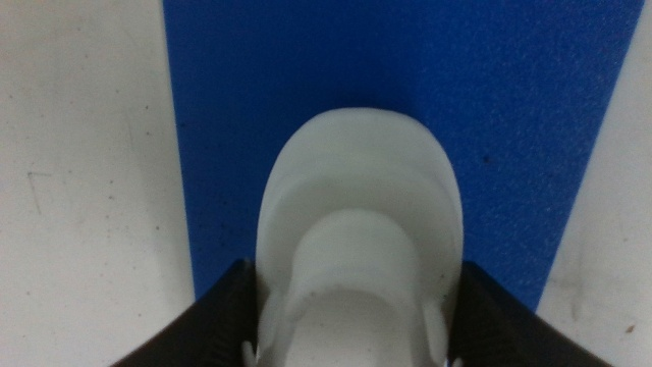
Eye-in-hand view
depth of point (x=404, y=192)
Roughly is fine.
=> 11 centimeters
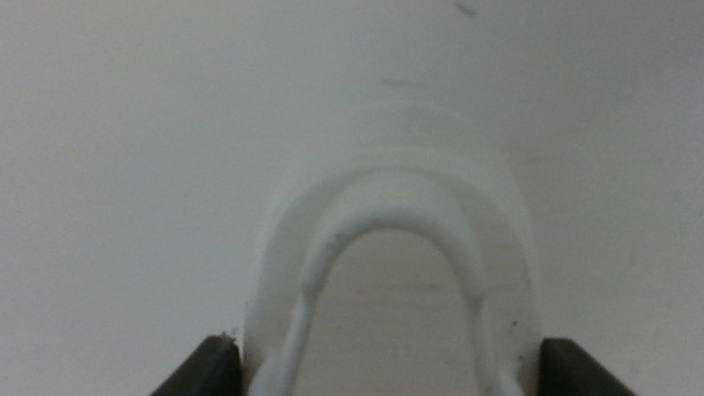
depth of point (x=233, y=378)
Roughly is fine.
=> 11 centimeters
